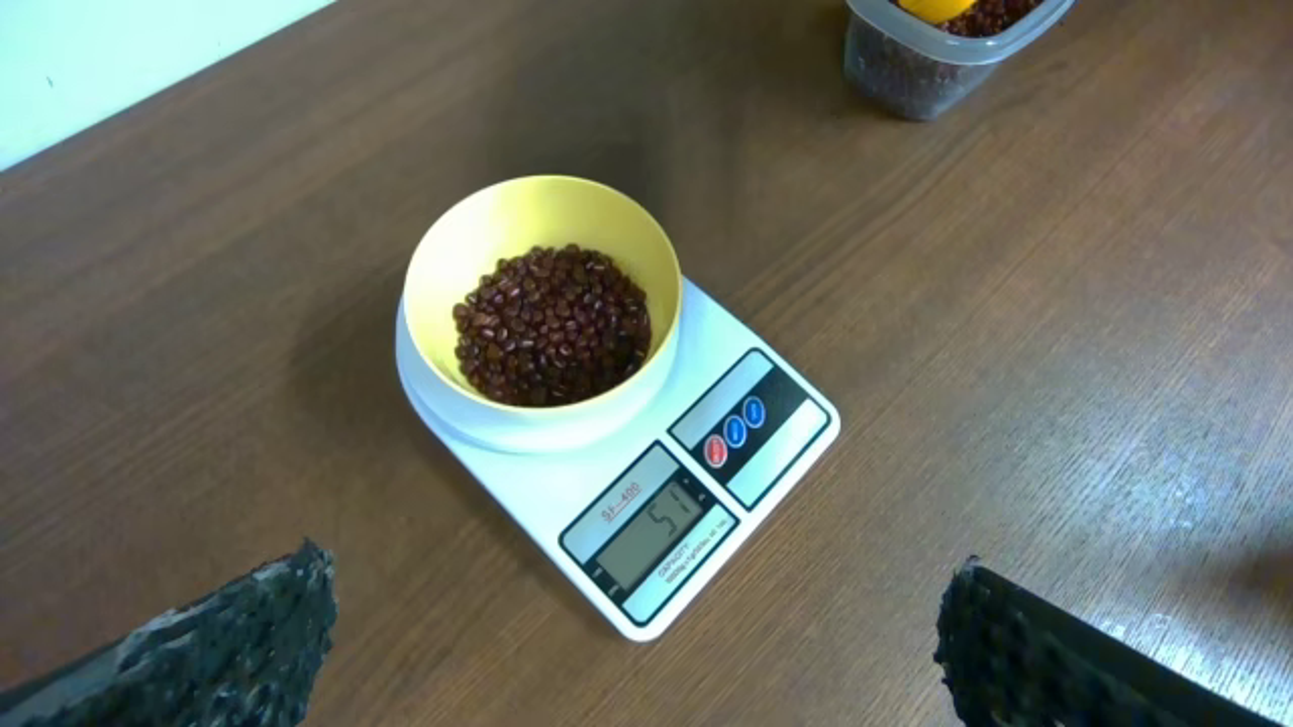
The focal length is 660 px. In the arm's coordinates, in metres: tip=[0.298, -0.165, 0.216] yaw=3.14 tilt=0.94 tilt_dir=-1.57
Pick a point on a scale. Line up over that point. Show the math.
Scale: pixel (639, 507)
Going straight down, the gripper lands at: (645, 670)
Gap right in the picture ≈ -0.003 m
Gap up in the picture ≈ 0.068 m
Picture right, in the arm's axes = (cos(yaw), sin(yaw)) = (cos(3.14), sin(3.14)) = (-1.000, 0.002)
Picture up, in the arm's axes = (-sin(yaw), cos(yaw)) = (-0.002, -1.000)
Move = gap right × picture right + gap up × picture up = -0.003 × (-1.000, 0.002) + 0.068 × (-0.002, -1.000) = (0.003, -0.068) m
Goal = tip + move = (0.298, -0.165) + (0.003, -0.068) = (0.301, -0.233) m
Length of the move = √(0.003² + (-0.068)²) = 0.068 m
Lined up before moving (within 0.02 m)? 0.068 ≥ 0.02, so no
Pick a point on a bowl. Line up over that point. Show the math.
Bowl: pixel (536, 211)
Going straight down, the gripper lands at: (645, 670)
Gap right in the picture ≈ -0.054 m
Gap up in the picture ≈ 0.200 m
Picture right, in the arm's axes = (cos(yaw), sin(yaw)) = (cos(3.14), sin(3.14)) = (-1.000, 0.002)
Picture up, in the arm's axes = (-sin(yaw), cos(yaw)) = (-0.002, -1.000)
Move = gap right × picture right + gap up × picture up = -0.054 × (-1.000, 0.002) + 0.200 × (-0.002, -1.000) = (0.054, -0.200) m
Goal = tip + move = (0.298, -0.165) + (0.054, -0.200) = (0.352, -0.365) m
Length of the move = √(0.054² + (-0.200)²) = 0.207 m
Lined up before moving (within 0.02 m)? 0.207 ≥ 0.02, so no
